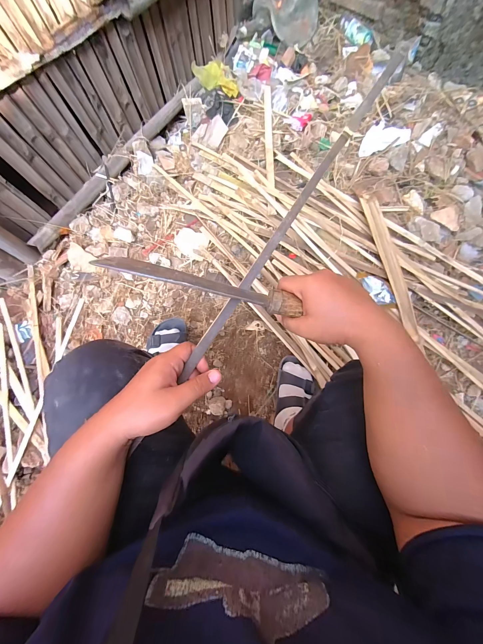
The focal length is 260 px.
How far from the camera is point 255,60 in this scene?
3.336 feet

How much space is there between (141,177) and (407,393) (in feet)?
3.270

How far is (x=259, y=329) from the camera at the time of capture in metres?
0.806

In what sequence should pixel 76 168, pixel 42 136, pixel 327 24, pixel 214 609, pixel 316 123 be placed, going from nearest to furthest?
pixel 214 609 < pixel 42 136 < pixel 76 168 < pixel 316 123 < pixel 327 24

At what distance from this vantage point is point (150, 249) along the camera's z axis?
847mm

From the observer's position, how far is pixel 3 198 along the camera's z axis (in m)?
0.693

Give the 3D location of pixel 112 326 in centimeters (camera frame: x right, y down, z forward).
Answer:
(-39.3, 1.4, 79.9)

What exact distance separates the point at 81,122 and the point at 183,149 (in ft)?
1.059

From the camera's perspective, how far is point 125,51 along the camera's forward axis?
2.501 feet

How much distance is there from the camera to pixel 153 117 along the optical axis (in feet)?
3.004

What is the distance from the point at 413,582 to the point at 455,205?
995 millimetres

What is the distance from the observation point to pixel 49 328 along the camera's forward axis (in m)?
0.781

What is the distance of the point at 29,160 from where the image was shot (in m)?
0.703

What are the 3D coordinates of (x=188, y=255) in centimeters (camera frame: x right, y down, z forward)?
(-17.3, -21.6, 84.9)

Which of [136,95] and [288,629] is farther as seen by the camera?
[136,95]

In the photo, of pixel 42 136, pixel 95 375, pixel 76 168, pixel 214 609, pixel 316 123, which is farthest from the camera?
pixel 316 123

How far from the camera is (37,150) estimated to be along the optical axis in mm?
708

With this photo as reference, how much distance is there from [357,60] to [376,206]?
0.678 meters

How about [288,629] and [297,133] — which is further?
[297,133]

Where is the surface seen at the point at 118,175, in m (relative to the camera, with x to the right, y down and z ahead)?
(-0.407, -0.484, 0.864)

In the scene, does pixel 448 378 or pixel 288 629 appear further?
pixel 448 378

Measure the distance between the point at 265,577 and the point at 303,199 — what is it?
0.426 meters

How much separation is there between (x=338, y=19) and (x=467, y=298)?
1167mm
